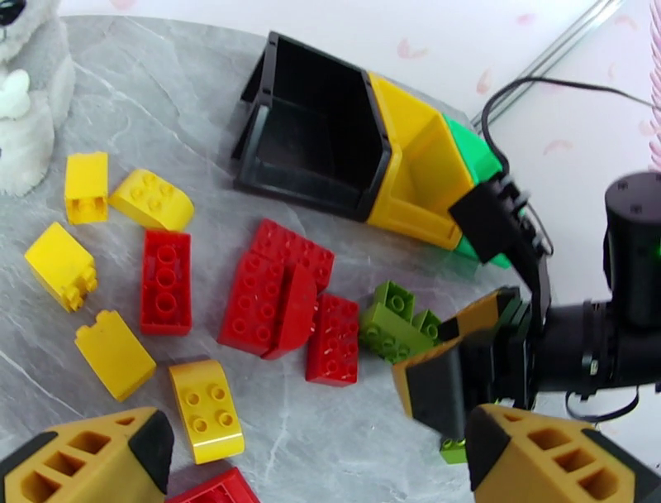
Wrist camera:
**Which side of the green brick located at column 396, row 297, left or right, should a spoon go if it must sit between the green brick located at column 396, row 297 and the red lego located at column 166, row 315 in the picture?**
Left

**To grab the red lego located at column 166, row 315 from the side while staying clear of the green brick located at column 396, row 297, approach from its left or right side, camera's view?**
Left

